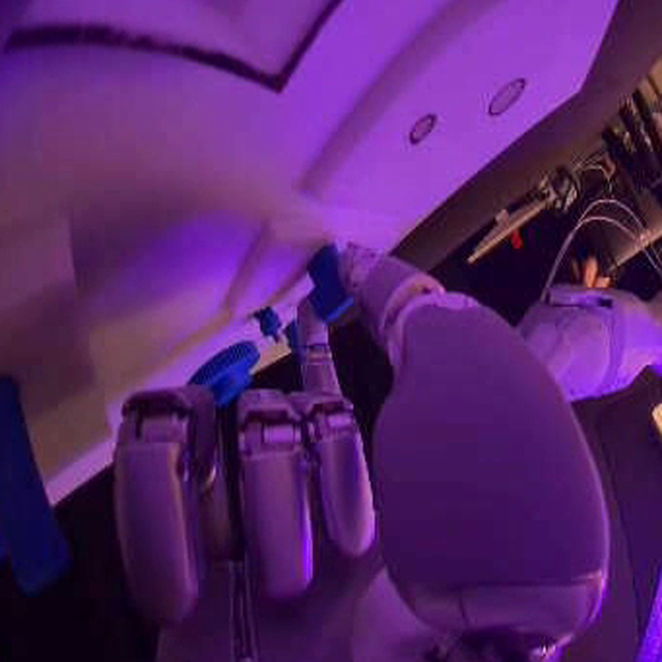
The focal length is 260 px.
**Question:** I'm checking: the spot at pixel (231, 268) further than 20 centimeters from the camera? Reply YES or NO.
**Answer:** NO.

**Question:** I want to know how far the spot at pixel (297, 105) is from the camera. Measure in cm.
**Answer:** The spot at pixel (297, 105) sits 6.0 centimeters from the camera.

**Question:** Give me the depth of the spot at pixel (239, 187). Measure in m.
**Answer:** Relative to the camera, the spot at pixel (239, 187) sits at a depth of 0.073 meters.

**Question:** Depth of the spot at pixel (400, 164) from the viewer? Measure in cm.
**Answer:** Along the camera's viewing axis, the spot at pixel (400, 164) is 10.4 centimeters out.

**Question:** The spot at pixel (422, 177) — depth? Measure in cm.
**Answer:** The spot at pixel (422, 177) sits 12.8 centimeters from the camera.

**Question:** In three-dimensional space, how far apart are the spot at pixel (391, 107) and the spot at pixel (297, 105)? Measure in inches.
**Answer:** The estimated distance from the spot at pixel (297, 105) to the spot at pixel (391, 107) is 1.2 inches.

